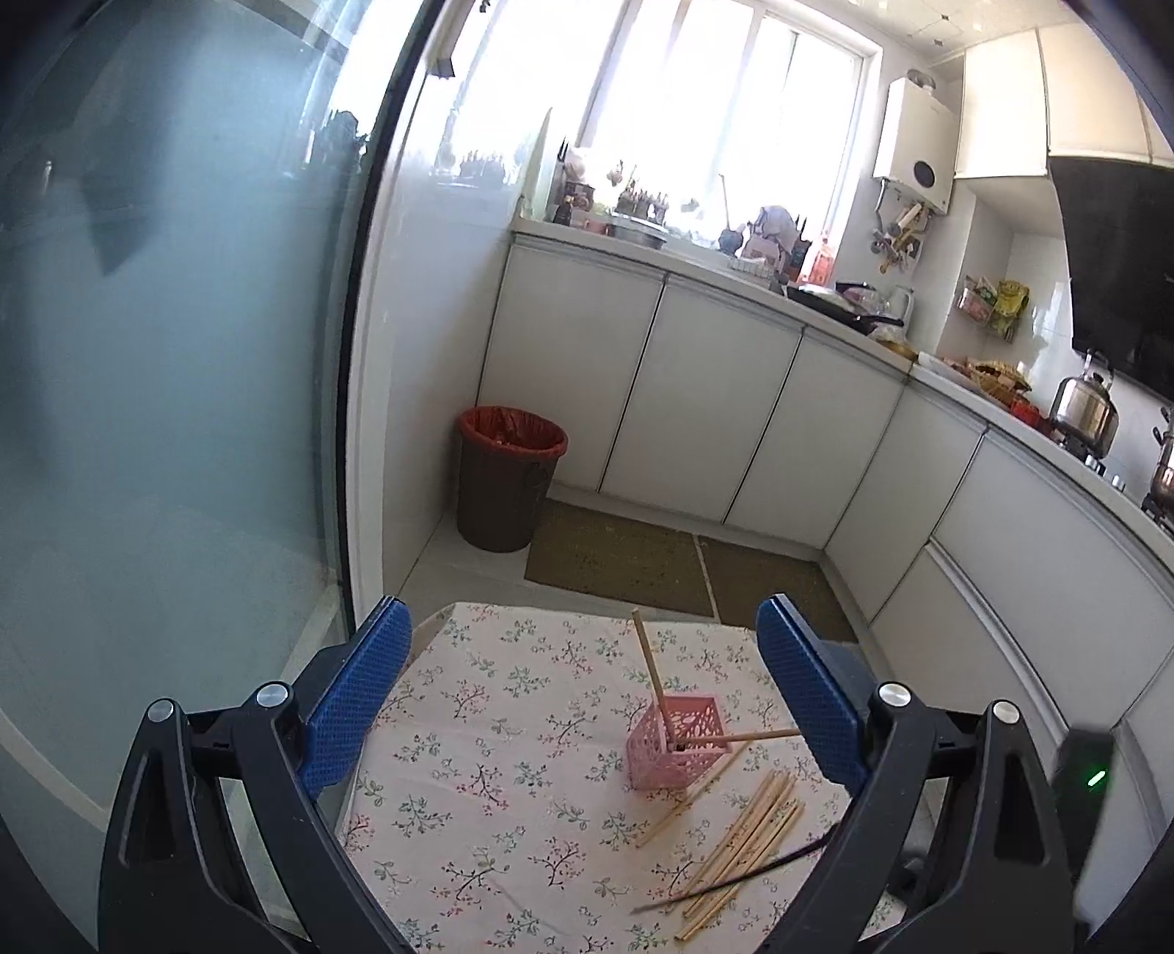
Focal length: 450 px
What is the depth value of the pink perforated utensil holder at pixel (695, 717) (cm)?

43.6 centimeters

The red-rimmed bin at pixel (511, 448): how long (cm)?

37.0 centimeters

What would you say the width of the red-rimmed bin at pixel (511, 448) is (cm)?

21.9 centimeters

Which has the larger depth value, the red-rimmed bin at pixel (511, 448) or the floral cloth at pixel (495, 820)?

the red-rimmed bin

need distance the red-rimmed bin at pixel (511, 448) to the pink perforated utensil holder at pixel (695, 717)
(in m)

0.673 meters

